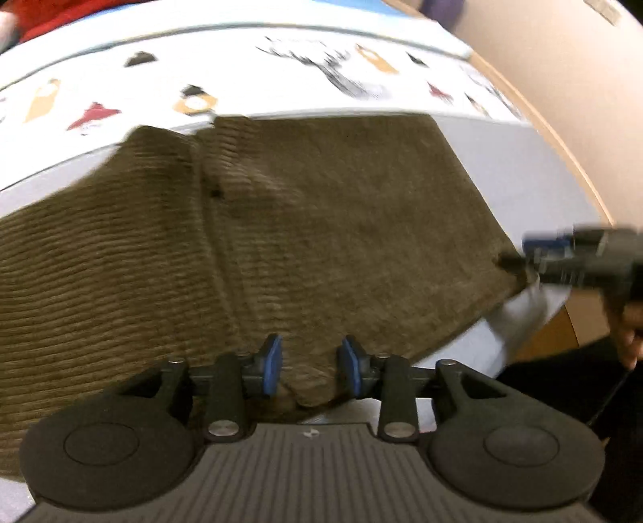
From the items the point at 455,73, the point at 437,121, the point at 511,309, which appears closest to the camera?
the point at 511,309

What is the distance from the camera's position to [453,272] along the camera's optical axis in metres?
0.224

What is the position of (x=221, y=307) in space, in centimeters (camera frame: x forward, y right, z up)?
(16.2, -5.2, -2.2)

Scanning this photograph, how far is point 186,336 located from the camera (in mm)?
150

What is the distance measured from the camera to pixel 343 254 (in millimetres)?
201

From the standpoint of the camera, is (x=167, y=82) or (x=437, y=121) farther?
(x=437, y=121)

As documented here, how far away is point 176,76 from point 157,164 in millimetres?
216

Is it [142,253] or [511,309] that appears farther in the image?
[511,309]

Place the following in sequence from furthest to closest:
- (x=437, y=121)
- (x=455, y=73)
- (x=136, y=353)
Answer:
(x=455, y=73)
(x=437, y=121)
(x=136, y=353)

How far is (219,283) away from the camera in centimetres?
16.7

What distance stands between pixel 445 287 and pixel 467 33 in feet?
4.965

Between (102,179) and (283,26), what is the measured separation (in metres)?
0.526

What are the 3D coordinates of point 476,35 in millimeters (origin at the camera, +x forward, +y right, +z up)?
(924, 771, 1100)

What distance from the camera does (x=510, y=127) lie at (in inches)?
20.68

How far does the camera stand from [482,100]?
1.806ft

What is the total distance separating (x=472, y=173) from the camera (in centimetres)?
35.3

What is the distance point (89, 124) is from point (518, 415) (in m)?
0.387

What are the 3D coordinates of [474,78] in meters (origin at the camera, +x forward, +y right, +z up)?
(0.639, 0.466, 0.547)

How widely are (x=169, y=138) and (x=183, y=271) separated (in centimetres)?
10.4

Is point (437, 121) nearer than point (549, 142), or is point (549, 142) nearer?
point (437, 121)

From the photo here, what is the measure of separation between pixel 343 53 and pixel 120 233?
498 millimetres

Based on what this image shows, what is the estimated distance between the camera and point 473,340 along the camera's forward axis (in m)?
0.217

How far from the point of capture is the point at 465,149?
382 mm
